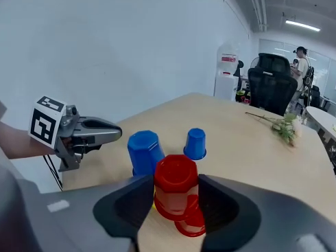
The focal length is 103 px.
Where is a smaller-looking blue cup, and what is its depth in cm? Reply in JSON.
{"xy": [196, 143], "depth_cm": 27.6}
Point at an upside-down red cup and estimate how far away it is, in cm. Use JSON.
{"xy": [175, 189], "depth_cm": 9.1}
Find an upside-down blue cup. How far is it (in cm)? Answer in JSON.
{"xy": [144, 150], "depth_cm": 13.4}
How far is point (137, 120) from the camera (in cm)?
51.9
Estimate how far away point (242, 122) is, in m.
0.456
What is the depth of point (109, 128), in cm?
21.3
